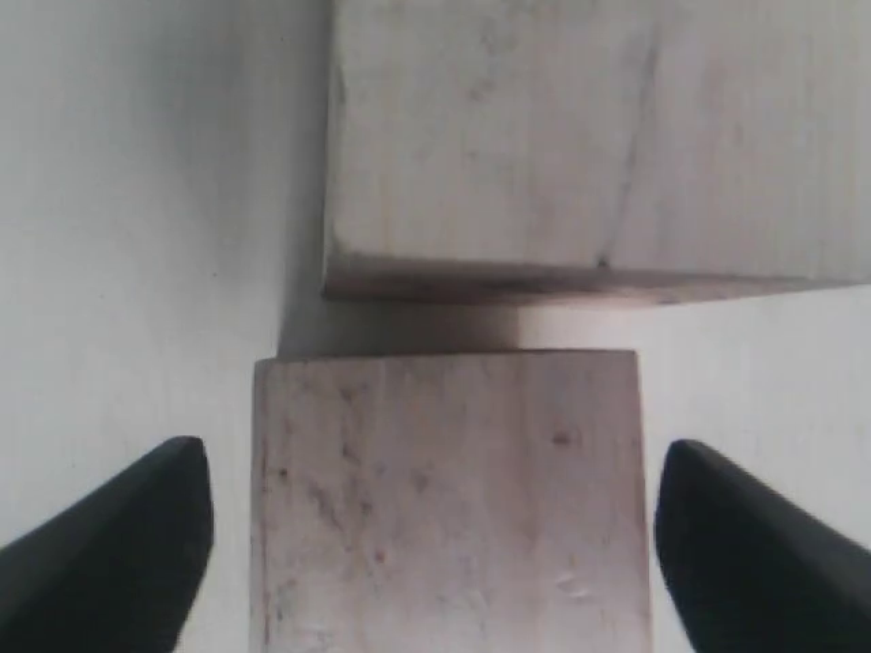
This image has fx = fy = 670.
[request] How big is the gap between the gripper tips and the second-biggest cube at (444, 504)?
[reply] About 24mm straight-line.
